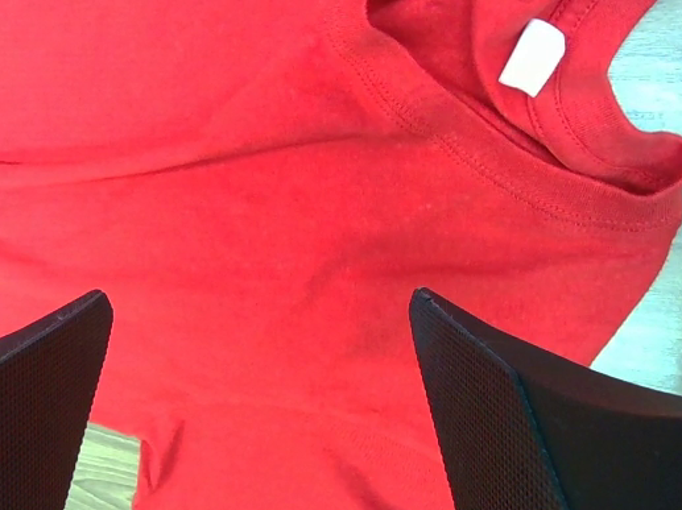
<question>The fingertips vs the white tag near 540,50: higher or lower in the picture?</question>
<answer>Lower.</answer>
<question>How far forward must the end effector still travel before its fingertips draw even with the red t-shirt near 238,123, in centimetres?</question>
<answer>About 12.3cm.</answer>
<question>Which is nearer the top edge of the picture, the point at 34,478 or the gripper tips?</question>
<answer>The gripper tips.</answer>
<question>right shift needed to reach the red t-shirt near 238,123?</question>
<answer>No.</answer>
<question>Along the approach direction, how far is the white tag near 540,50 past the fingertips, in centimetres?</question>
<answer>About 9.3cm.</answer>
